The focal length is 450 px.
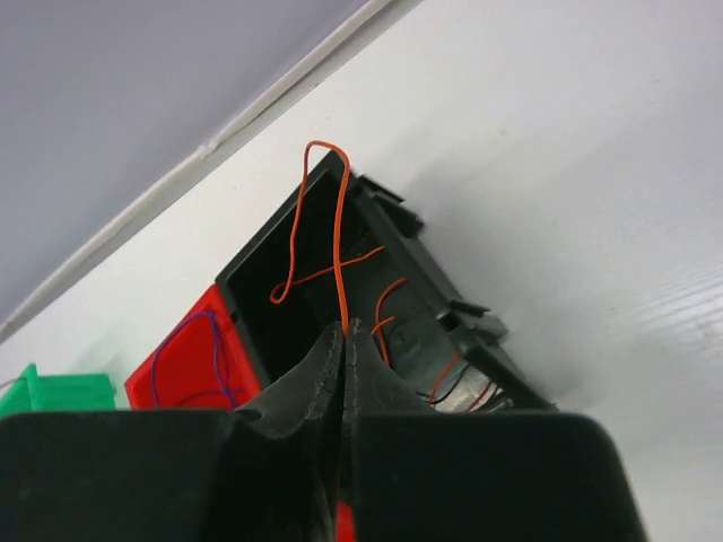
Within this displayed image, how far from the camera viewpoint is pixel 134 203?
1.704 ft

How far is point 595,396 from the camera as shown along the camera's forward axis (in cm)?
23.2

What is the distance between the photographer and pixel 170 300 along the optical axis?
0.448m

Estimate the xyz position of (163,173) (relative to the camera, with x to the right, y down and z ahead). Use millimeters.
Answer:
(-223, -112, 493)

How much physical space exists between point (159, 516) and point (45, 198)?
0.566 metres

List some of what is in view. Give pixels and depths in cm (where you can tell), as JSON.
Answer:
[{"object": "black bin", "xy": [311, 318], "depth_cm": 32.8}, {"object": "orange wire", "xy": [337, 243]}]

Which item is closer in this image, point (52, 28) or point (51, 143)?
point (52, 28)

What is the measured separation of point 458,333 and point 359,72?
0.251 metres

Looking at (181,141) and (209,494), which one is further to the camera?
(181,141)

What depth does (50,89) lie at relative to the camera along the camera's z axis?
36.1 centimetres

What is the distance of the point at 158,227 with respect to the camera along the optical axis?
0.479 m

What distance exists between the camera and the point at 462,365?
26.7 cm

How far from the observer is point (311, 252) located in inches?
12.05

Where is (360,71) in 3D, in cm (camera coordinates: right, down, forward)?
(-0.2, -16.2, 35.6)

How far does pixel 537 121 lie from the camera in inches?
10.70

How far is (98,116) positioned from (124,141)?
40 millimetres

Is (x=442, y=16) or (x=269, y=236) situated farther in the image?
(x=442, y=16)

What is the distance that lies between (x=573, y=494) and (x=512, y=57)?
31.1 cm
